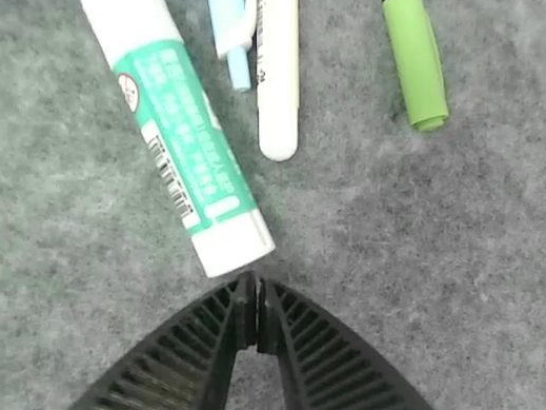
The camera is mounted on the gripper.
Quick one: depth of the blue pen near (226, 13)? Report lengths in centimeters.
About 14 centimeters.
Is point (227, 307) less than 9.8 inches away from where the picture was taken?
Yes.
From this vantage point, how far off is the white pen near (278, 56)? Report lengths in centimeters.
About 14 centimeters.
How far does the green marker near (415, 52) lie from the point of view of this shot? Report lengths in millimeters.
About 141 millimeters.
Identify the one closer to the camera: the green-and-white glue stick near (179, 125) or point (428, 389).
The green-and-white glue stick near (179, 125).
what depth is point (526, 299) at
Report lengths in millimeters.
About 151 millimeters.
